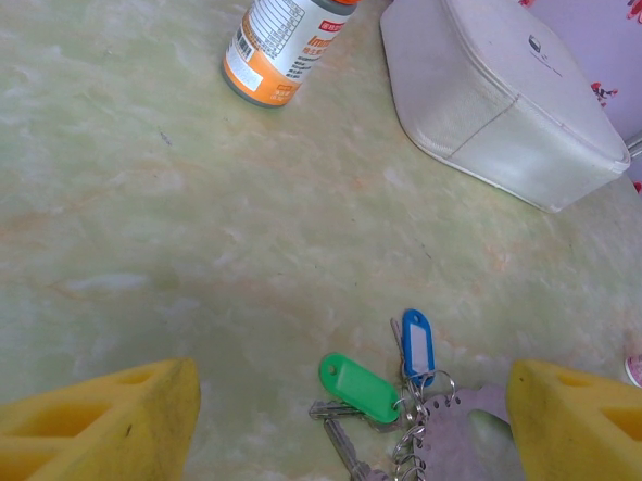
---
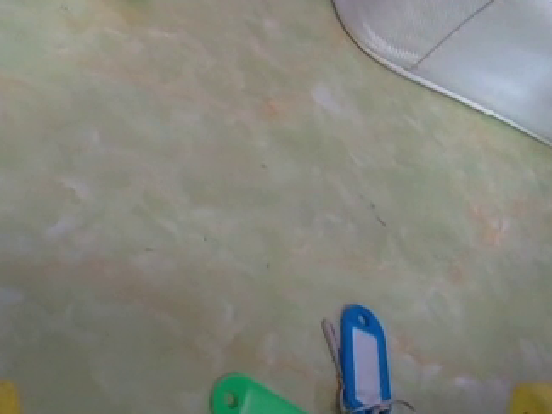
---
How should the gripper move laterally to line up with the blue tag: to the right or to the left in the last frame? right
